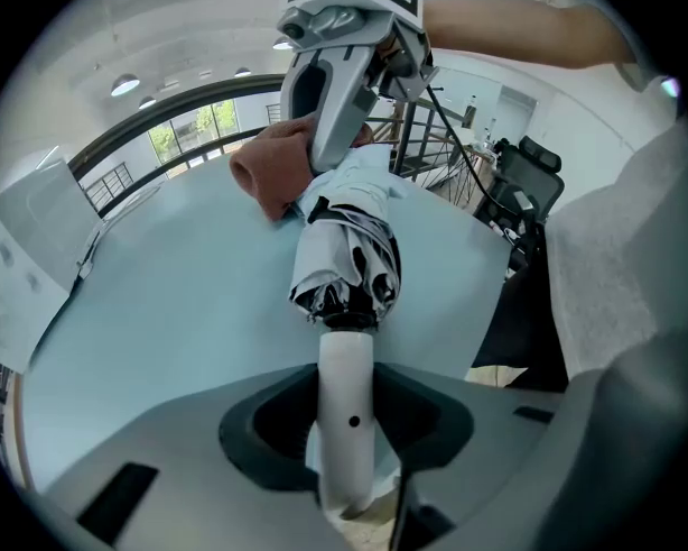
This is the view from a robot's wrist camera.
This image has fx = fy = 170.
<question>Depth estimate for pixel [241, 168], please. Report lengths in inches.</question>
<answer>4.1</answer>
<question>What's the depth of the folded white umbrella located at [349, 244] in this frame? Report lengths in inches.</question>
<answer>3.7</answer>
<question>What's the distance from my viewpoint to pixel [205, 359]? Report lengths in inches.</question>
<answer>3.9</answer>
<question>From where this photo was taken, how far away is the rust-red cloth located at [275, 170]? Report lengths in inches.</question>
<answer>4.3</answer>
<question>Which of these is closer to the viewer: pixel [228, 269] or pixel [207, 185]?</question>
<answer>pixel [228, 269]</answer>
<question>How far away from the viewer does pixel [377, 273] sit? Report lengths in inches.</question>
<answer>3.6</answer>
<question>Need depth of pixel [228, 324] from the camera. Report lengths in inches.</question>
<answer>4.6</answer>
